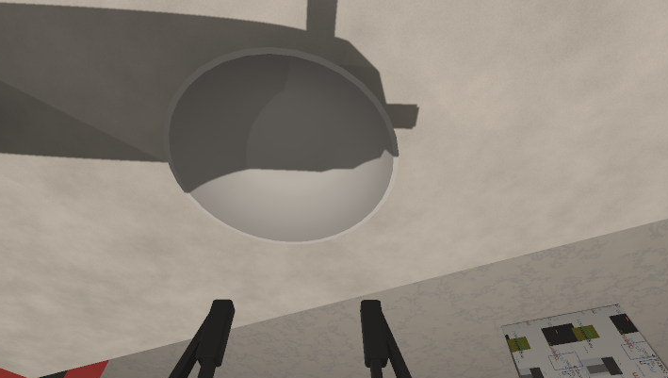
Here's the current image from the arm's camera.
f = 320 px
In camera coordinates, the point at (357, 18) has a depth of 174 millimeters.
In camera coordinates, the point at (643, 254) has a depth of 1274 millimeters.
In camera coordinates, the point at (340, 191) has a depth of 234 millimeters.
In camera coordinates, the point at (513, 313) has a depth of 1564 millimeters.
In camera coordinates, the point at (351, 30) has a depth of 178 millimeters.
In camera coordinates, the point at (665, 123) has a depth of 211 millimeters.
